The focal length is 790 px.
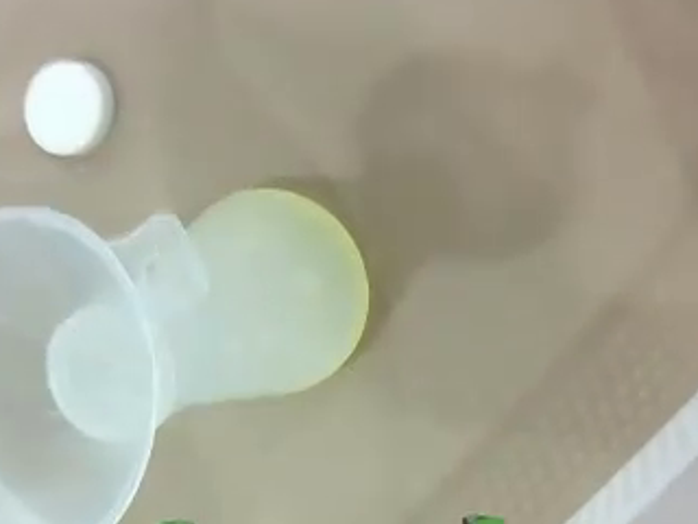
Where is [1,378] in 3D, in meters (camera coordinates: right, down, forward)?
(-0.113, 0.036, 0.237)

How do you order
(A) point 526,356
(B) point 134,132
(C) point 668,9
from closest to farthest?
(C) point 668,9 < (A) point 526,356 < (B) point 134,132

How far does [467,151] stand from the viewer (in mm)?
374

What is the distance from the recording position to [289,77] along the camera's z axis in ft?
1.285

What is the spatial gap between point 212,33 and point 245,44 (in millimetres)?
20

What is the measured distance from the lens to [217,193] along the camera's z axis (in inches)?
16.19

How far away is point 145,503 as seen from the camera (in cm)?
45.3

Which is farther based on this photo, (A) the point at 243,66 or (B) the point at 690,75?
(A) the point at 243,66

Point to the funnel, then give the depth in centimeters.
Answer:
(22,387), 24.2 centimeters

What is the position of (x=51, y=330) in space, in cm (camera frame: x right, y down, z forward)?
(-9.8, 2.1, 24.7)

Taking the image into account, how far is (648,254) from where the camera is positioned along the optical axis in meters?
0.357

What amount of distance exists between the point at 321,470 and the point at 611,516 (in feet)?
0.533

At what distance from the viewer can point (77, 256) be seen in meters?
0.212

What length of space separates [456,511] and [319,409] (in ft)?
0.301

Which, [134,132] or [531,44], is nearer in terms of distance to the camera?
[531,44]

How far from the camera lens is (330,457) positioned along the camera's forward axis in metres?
0.415

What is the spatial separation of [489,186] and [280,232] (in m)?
0.102

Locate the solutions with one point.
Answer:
(291, 282)

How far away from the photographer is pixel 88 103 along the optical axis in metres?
0.410
